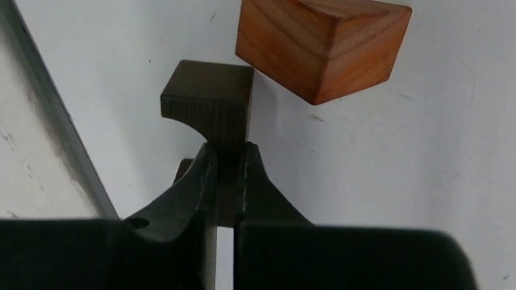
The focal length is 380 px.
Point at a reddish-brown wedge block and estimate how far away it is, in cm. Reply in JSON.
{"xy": [321, 41], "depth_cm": 11.3}
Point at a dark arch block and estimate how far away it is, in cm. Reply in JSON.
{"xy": [208, 97], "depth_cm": 12.9}
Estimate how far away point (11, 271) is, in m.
0.031
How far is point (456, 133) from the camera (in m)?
0.155
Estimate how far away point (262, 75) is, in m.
0.152
